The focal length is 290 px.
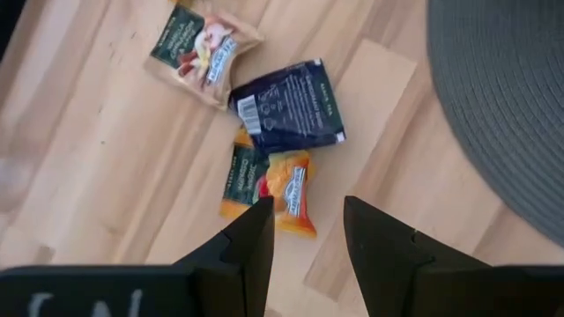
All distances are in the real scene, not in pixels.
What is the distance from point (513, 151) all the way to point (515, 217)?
0.044m

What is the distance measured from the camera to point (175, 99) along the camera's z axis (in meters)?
0.214

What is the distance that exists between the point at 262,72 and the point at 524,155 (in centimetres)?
18.6

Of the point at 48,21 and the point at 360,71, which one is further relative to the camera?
the point at 48,21

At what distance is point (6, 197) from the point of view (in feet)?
0.759

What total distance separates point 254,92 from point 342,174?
3.28 inches

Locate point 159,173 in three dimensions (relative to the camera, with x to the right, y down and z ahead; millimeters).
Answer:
(-95, 9, 217)

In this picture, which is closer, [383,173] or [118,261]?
[383,173]

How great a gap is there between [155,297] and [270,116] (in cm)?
15.8

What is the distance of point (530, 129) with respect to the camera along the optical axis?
18.5cm

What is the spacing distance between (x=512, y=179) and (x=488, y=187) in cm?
1.5

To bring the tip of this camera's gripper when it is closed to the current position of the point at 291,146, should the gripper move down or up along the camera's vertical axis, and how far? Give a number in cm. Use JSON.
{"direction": "up", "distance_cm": 2.8}

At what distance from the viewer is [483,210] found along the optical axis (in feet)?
0.629

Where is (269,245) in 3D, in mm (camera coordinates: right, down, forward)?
(-5, 27, 90)

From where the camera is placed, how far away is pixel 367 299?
0.084 meters

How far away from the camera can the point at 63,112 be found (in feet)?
0.736

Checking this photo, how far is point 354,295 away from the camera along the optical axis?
20.3 centimetres

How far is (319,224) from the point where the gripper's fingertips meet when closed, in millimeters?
100

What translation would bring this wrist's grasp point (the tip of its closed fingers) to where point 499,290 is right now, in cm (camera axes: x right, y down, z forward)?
(1.9, -0.2, -7.2)

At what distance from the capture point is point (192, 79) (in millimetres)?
206

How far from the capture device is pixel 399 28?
0.195 metres

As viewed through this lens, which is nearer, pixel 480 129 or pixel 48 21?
pixel 480 129

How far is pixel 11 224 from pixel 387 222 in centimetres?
29.6

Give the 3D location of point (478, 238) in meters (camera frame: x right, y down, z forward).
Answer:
(0.132, 0.053, 0.192)

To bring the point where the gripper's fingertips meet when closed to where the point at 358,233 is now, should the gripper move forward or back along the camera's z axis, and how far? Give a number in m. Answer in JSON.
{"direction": "back", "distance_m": 0.022}
